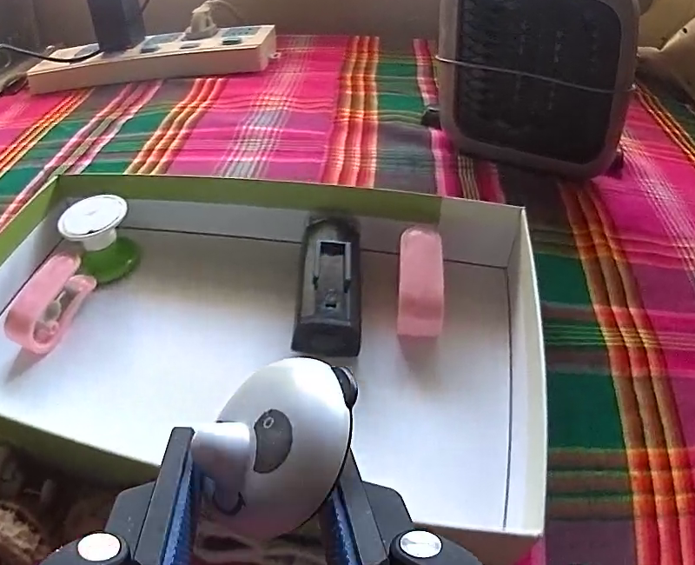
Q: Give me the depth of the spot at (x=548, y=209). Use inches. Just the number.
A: 11
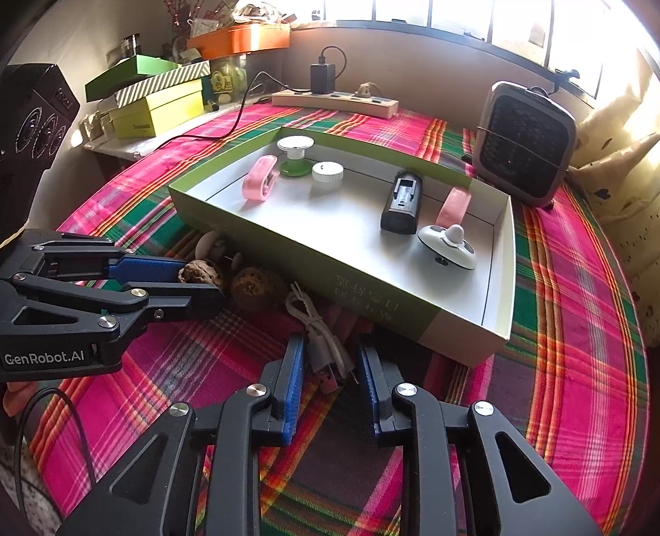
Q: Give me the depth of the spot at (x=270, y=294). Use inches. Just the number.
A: 5
